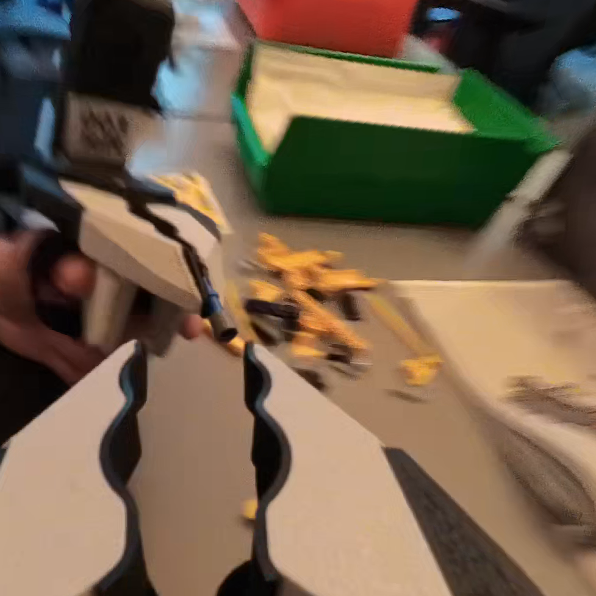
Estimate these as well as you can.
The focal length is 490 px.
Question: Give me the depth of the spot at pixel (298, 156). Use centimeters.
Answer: 51.1 cm.

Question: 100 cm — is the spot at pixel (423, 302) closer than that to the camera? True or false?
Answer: True.

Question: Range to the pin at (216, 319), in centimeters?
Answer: 15.8 cm.

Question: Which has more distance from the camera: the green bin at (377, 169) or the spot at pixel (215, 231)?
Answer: The green bin at (377, 169).

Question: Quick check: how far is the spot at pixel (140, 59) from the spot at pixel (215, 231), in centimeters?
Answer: 9.6 cm.

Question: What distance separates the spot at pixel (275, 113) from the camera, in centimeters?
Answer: 64.8 cm.

